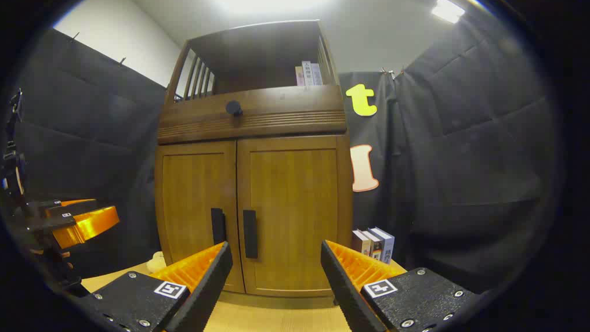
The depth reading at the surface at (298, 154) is 430 mm.
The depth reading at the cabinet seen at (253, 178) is 429 mm.
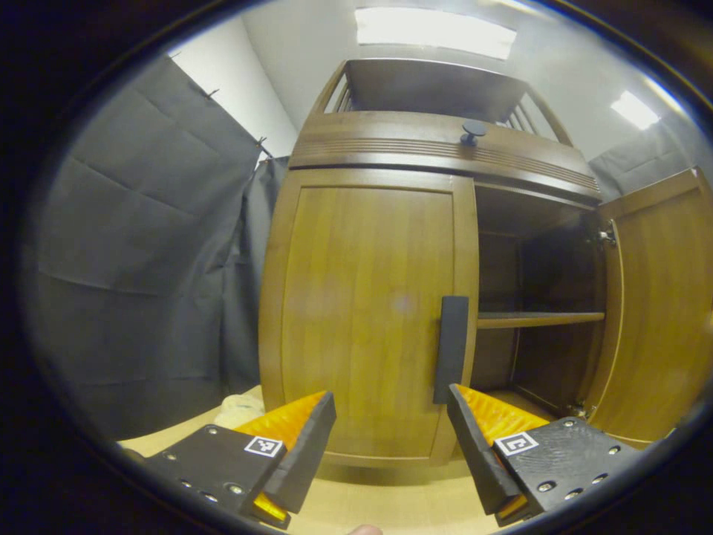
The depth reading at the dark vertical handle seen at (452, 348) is 90 mm.
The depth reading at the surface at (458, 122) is 112 mm.
